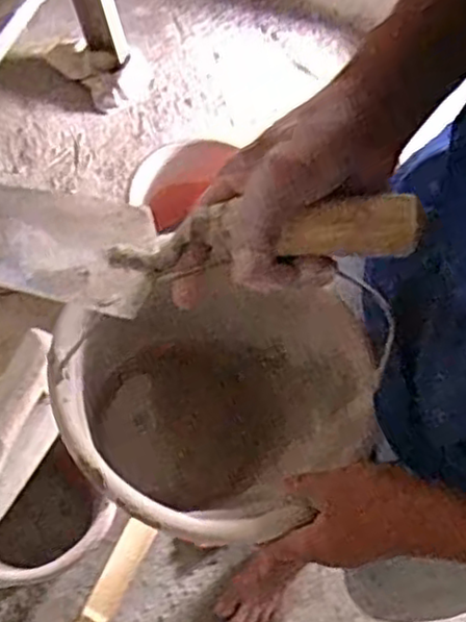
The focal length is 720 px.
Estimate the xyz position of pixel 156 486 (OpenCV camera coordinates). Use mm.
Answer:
(-69, 158, 632)

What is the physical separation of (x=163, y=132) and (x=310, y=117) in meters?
1.189

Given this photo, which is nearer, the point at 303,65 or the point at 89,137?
the point at 89,137

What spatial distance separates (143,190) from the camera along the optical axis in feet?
4.266

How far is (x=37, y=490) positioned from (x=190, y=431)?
20.95 inches

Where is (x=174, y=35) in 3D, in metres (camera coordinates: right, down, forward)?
(-0.139, -0.594, 1.670)

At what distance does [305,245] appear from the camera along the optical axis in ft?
1.397

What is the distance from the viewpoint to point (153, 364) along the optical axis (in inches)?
26.36

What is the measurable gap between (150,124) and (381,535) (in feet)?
4.075

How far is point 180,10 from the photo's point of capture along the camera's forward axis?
5.643 ft

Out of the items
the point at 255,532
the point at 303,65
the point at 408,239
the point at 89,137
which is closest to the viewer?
the point at 408,239

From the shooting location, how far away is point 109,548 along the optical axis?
44.27 inches

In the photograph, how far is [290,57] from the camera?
5.597ft

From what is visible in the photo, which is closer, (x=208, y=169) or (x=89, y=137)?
(x=208, y=169)

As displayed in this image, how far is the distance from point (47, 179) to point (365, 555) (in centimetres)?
116.4

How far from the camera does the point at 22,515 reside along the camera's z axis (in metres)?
1.064

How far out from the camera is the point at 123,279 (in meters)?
0.447

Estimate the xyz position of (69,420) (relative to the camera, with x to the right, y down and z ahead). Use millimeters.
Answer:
(-117, 78, 496)

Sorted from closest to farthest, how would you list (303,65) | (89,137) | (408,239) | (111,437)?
(408,239) → (111,437) → (89,137) → (303,65)

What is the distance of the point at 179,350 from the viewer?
67.5 cm

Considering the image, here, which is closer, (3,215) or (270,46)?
(3,215)

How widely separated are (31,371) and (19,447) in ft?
0.359

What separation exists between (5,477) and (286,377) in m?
0.494
